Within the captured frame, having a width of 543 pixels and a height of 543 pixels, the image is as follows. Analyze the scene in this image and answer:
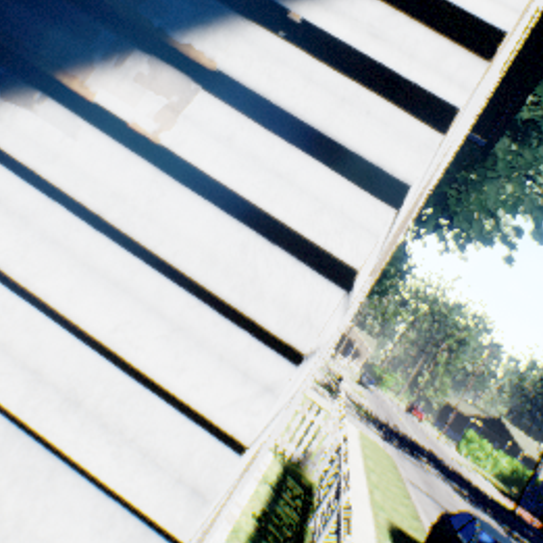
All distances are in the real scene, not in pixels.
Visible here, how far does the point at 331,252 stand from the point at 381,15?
2.09ft

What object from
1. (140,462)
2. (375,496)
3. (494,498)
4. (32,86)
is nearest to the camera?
(140,462)

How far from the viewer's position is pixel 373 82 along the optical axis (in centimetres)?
163

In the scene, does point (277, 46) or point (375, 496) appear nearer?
point (277, 46)

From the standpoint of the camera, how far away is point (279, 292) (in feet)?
5.29

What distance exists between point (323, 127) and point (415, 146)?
0.23 m

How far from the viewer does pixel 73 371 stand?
5.40 ft

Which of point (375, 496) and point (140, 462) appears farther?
point (375, 496)

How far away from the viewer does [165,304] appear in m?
1.64

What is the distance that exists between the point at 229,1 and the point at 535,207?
17476mm

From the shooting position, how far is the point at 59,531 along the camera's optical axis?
5.29 ft

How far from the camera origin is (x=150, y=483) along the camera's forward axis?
1.60 m

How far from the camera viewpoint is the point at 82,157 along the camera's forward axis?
1.69 m

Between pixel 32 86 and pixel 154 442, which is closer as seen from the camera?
pixel 154 442

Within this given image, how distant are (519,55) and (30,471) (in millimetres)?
10939

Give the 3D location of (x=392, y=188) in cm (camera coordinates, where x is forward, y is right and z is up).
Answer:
(161, 30, 21)

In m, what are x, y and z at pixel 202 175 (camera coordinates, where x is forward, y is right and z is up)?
(1.66, -0.17, 0.25)

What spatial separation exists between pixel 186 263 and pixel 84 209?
293 mm

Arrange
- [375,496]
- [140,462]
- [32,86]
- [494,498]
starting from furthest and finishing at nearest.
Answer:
1. [494,498]
2. [375,496]
3. [32,86]
4. [140,462]

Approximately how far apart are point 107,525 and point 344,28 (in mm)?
1299

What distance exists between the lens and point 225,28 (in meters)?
1.69

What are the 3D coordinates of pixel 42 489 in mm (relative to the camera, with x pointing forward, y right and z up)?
(1626, -501, -467)

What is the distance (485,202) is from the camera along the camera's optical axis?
19.5 metres
